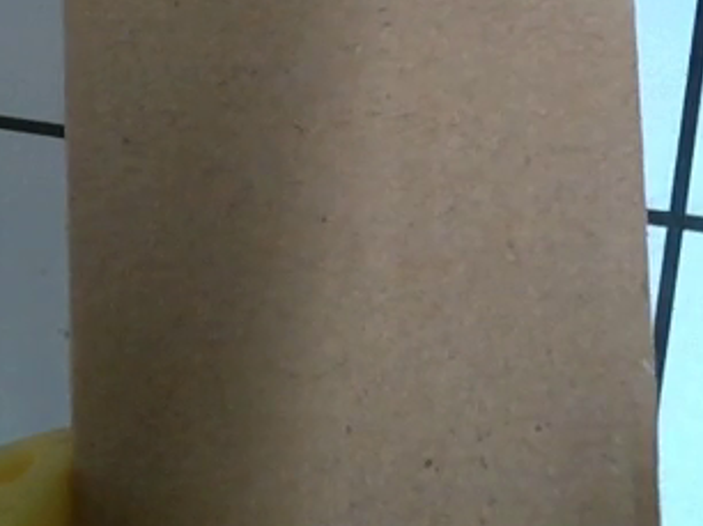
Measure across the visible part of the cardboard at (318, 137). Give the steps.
True size ≈ 5.0 cm
Edges: (69, 141), (637, 132)
Size in pixels = √((637 - 69)² + (141 - 132)²) = 568 px
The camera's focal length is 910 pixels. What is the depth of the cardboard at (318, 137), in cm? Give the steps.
Depth = focal length × true size / size in pixels = 910 × 5.0 / 568 = 8.0 cm
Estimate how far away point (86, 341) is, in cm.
7.9
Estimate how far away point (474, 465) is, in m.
0.076
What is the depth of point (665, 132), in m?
0.228
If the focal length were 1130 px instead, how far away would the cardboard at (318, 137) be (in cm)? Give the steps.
Depth = focal length × true size / size in pixels = 1130 × 5.0 / 568 = 9.9 cm
